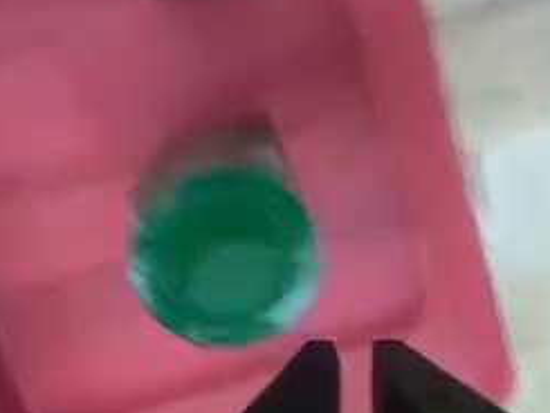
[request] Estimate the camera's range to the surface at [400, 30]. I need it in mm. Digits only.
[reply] 266
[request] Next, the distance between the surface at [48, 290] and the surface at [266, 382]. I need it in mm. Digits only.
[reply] 93
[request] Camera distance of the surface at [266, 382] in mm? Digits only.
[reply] 292
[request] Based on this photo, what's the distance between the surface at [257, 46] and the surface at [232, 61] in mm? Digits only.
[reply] 10
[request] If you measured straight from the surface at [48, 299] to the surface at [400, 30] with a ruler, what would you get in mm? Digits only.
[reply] 166
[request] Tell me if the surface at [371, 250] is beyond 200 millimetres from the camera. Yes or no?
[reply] yes
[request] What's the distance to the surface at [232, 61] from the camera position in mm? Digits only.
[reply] 264
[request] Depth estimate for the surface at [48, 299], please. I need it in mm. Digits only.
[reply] 279
